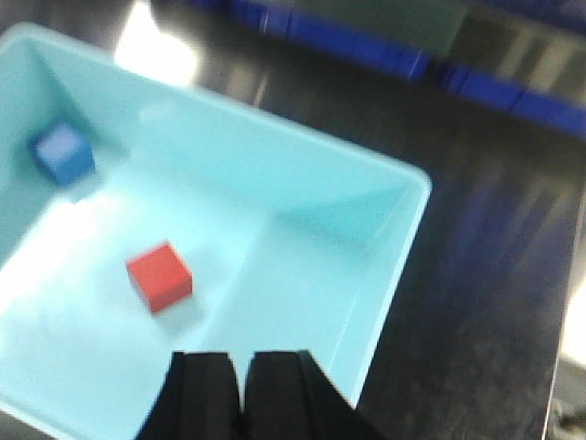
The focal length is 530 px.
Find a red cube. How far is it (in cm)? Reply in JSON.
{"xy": [158, 275], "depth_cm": 37.7}
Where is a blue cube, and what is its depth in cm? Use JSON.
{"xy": [61, 153], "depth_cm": 43.0}
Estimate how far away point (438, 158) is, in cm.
50.7
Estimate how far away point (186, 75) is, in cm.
53.8
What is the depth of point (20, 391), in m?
0.365
